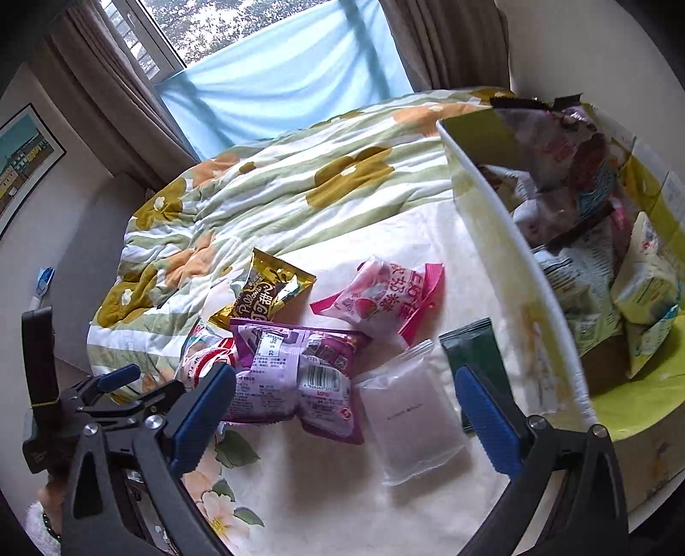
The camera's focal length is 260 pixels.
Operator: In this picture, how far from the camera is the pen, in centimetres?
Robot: I can't answer that: there isn't a pen in the photo.
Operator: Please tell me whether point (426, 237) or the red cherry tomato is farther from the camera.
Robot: I can't tell, because I don't see any red cherry tomato.
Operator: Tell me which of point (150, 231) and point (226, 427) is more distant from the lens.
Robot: Point (150, 231)
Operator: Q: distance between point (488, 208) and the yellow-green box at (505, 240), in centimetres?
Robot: 3.0 cm
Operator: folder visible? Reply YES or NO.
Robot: NO
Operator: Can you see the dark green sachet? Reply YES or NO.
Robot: YES
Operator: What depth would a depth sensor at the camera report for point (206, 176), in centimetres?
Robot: 100.2 cm
